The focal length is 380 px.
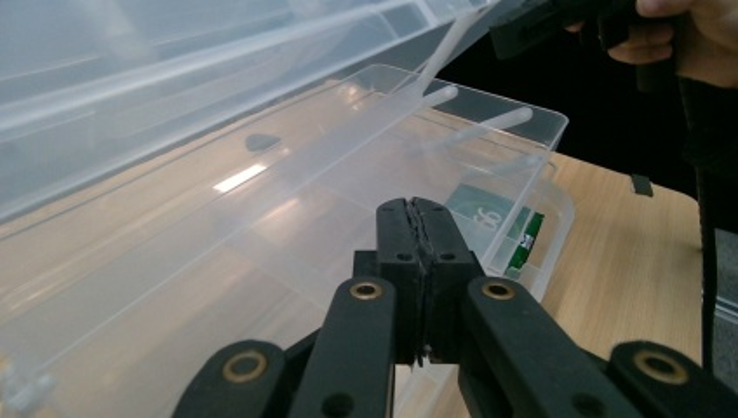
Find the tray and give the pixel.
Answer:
[288, 216]

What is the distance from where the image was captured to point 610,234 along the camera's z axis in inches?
16.05

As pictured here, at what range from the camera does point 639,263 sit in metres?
0.374

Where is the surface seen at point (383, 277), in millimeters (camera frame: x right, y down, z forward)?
(3, 15, 81)

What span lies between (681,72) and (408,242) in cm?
32.8

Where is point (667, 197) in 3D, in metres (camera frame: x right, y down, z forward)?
(0.367, -0.014, 0.461)

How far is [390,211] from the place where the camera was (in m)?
0.113

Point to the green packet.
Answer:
(496, 222)

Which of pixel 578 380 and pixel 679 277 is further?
pixel 679 277

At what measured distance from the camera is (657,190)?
471 millimetres

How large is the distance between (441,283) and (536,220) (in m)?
0.254

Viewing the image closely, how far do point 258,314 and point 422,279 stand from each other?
0.833 feet

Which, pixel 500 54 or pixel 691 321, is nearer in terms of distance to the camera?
pixel 500 54

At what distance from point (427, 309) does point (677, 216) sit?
0.491m

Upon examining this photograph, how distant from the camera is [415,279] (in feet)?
0.264

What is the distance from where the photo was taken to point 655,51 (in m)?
0.280

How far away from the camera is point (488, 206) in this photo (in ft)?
1.072

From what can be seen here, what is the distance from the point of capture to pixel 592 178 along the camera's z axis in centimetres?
49.1
